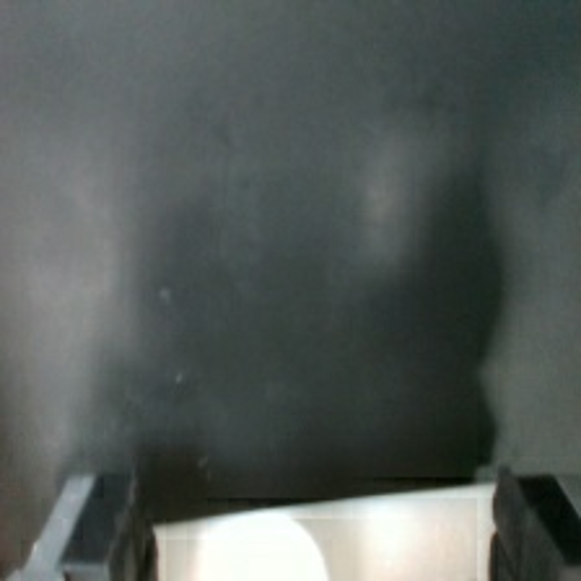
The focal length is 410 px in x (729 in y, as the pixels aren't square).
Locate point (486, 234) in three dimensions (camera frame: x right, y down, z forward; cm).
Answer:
(3.8, -0.6, 8.2)

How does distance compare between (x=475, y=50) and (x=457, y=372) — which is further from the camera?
(x=457, y=372)

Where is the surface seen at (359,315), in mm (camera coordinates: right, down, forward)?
(14, 3, 86)

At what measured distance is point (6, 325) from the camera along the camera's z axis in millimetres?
80

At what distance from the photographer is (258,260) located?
0.080 metres

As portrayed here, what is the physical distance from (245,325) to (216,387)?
1.1cm

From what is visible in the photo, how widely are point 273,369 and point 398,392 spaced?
29 mm

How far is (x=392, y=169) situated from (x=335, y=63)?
1.6 cm

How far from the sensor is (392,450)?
99mm

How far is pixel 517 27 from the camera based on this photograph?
69 millimetres

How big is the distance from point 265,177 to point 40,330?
0.048 metres

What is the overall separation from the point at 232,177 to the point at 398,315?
38 mm

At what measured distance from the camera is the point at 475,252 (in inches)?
3.27

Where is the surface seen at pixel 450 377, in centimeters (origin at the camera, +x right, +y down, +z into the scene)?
(3.5, 1.2, 9.3)

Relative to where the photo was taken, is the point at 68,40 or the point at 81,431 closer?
the point at 68,40

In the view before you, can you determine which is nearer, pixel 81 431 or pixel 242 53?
pixel 242 53

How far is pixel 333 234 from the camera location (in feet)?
0.260

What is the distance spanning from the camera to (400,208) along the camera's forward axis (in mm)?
78

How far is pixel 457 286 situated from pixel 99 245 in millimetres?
71

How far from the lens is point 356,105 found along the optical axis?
0.071 m

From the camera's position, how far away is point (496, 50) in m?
0.070
